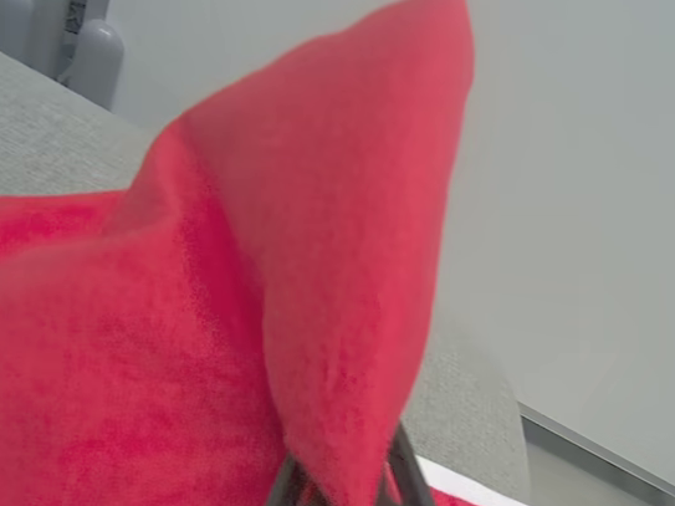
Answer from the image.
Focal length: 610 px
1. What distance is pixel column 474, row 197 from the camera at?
595 mm
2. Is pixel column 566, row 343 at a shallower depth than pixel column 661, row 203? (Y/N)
N
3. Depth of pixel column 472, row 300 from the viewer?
671 mm
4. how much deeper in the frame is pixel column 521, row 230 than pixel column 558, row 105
81 mm
